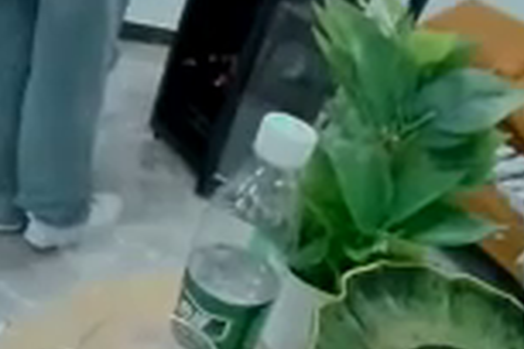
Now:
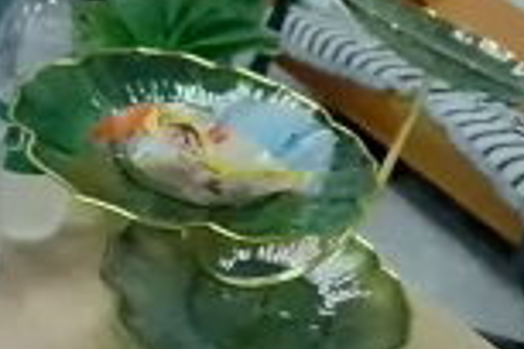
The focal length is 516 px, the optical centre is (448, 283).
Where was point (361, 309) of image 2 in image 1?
out of view
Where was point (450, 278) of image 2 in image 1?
out of view
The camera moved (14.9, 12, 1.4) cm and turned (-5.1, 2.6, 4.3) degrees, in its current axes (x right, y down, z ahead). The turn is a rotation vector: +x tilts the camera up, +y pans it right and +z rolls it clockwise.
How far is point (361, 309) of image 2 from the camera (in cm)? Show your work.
In image 1: out of view, so can't triangulate
Depth by eye ≈ 45.8 cm
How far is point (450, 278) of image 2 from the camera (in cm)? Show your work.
In image 1: out of view, so can't triangulate
Depth by eye ≈ 154.0 cm
